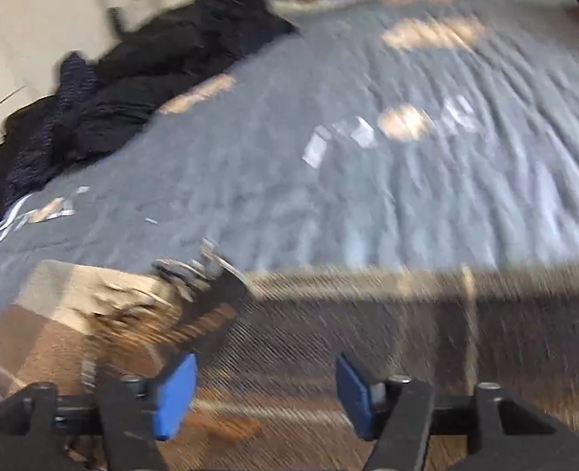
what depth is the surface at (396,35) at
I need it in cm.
75.4 centimeters
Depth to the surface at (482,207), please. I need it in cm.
30.6 centimeters
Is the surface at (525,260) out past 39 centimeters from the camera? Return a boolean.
false
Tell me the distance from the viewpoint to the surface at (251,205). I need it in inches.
16.3 inches
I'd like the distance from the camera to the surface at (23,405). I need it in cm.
7.1 centimeters
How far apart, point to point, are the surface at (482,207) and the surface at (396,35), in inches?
23.4 inches
